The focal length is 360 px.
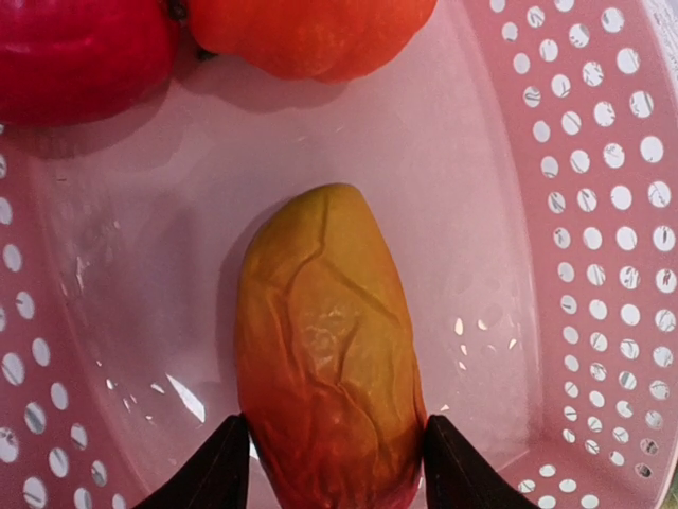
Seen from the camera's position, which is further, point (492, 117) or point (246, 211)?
point (492, 117)

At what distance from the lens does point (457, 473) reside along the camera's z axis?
6.5 centimetres

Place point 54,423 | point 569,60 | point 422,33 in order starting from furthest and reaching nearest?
1. point 422,33
2. point 569,60
3. point 54,423

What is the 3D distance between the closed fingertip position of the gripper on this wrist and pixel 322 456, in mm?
15

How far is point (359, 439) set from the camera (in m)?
0.079

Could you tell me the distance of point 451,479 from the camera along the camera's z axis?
68 millimetres

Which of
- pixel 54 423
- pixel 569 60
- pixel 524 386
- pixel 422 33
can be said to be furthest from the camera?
pixel 524 386

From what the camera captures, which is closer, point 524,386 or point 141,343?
point 141,343

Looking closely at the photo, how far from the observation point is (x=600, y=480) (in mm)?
115

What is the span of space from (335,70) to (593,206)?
0.342 feet

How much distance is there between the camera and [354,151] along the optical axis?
0.127m

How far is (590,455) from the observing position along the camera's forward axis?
12.5 cm

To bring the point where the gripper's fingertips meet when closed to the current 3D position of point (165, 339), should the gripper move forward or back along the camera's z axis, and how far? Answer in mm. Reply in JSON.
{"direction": "forward", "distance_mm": 19}

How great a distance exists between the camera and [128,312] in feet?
0.355

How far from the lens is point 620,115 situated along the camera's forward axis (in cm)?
9.0

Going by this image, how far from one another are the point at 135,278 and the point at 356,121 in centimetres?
9.5

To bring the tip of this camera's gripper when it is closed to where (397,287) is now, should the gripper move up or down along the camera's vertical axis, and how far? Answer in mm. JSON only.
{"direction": "up", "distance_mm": 41}

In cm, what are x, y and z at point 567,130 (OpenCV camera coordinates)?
(8.8, -4.5, 11.3)

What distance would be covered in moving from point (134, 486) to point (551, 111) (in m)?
0.217

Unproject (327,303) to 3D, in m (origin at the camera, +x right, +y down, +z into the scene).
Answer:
(-0.002, 0.013, 0.086)

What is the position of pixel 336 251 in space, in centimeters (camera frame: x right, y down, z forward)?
(0.0, 0.0, 9.1)

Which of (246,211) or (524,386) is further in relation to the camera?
(524,386)

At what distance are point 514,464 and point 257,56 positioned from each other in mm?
214

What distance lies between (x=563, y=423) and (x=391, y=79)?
180 mm

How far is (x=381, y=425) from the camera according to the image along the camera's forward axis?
3.19 inches

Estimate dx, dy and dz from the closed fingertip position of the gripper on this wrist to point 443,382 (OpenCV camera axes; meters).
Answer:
(0.045, 0.004, 0.048)
